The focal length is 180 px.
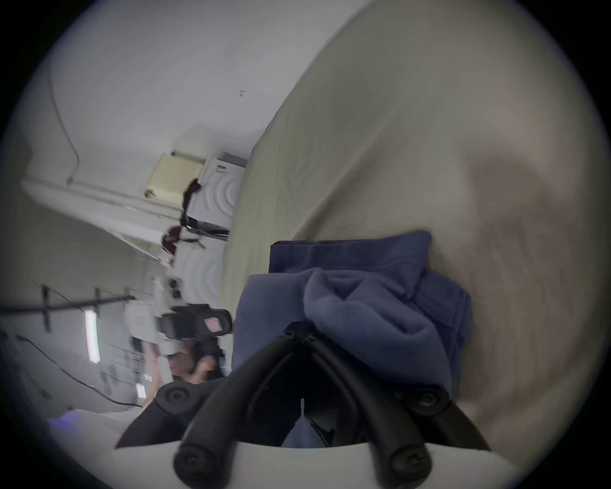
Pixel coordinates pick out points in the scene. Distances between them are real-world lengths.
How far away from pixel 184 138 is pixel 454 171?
1.783 m

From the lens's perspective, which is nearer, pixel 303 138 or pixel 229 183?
pixel 303 138

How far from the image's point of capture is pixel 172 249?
100.7cm

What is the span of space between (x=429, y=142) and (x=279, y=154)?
0.350 m

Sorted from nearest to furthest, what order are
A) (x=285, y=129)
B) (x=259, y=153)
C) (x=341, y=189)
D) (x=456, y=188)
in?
1. (x=456, y=188)
2. (x=341, y=189)
3. (x=285, y=129)
4. (x=259, y=153)

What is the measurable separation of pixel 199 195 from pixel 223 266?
0.605m

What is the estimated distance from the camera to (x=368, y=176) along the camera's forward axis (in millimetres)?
115

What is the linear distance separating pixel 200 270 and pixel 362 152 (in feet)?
3.981

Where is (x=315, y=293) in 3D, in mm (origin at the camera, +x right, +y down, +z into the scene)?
(6, 29, 105)

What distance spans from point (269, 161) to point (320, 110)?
0.825 ft

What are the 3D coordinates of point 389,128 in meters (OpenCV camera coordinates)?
(0.059, -0.083, 0.103)

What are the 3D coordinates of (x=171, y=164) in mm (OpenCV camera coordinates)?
(-1199, -723, 1225)

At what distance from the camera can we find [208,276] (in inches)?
42.46

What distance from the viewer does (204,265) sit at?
1.079 metres

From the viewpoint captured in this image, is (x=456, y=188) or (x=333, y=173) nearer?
(x=456, y=188)

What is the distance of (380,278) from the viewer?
0.094 meters

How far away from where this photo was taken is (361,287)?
96mm

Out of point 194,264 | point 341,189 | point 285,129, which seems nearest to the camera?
point 341,189

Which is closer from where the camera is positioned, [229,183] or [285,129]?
[285,129]

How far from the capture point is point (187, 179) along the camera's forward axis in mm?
1293

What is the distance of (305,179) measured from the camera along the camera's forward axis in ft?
0.682

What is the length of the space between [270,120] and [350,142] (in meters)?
1.219

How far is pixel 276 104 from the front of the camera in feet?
3.005
